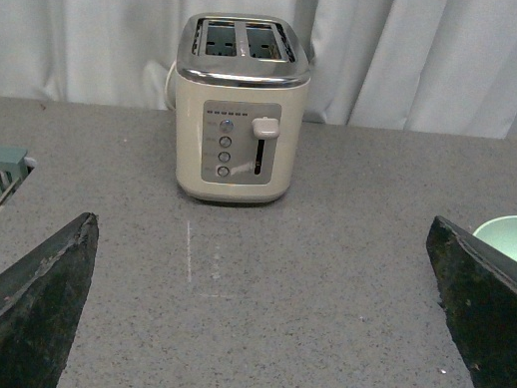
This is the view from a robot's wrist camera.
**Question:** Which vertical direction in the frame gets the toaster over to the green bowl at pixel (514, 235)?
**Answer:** Down.

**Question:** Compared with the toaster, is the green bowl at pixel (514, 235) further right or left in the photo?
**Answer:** Right.

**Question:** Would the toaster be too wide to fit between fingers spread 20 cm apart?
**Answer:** No.

